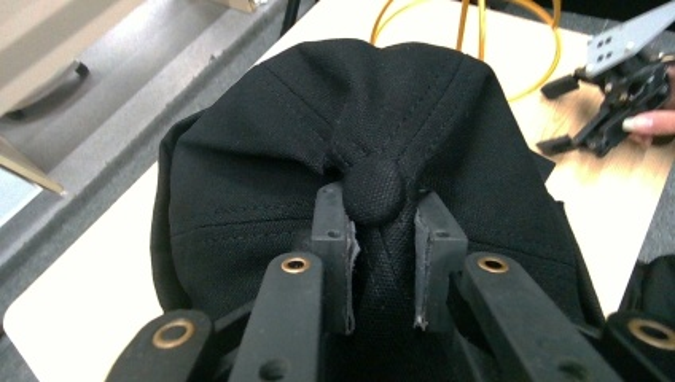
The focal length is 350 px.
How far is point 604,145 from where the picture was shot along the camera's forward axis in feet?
1.196

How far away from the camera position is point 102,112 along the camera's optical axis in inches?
59.78

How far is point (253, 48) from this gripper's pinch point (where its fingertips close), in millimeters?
1681

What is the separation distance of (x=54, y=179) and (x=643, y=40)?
1.766 meters

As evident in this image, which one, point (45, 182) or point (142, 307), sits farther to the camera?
point (45, 182)

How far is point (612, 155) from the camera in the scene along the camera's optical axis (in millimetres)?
413

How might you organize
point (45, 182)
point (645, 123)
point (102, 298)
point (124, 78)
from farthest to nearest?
point (124, 78) → point (45, 182) → point (102, 298) → point (645, 123)

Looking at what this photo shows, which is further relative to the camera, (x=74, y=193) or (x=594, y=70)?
(x=74, y=193)

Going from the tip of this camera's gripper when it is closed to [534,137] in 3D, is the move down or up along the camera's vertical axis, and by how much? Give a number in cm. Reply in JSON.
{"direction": "up", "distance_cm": 7.5}

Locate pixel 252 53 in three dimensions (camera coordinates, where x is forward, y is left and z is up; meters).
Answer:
(1.591, 0.387, 0.635)

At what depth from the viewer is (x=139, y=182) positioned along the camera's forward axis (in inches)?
20.27

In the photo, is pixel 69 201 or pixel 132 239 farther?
pixel 69 201

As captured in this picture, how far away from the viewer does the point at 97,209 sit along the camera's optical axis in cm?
128.0

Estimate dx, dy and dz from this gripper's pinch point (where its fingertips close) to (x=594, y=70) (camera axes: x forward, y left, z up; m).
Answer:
(0.240, -0.256, 0.130)

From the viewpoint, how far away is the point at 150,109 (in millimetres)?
1479

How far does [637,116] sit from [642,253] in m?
0.909

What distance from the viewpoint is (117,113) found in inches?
59.03

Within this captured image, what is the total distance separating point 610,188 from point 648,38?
160 mm

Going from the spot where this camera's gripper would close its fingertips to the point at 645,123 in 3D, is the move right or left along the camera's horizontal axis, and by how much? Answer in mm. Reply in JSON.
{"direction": "right", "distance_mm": 307}

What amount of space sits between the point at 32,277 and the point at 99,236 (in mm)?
1020

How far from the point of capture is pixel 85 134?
57.82 inches

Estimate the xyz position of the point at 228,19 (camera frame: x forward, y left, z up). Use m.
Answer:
(1.700, 0.533, 0.846)

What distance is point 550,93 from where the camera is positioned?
46.0 cm

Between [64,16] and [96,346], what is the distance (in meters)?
1.231

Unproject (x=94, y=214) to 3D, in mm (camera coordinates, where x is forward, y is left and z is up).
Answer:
(1271, 896, -88)

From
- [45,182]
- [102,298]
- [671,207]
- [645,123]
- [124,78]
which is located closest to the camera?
[645,123]

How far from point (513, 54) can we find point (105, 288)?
662 mm
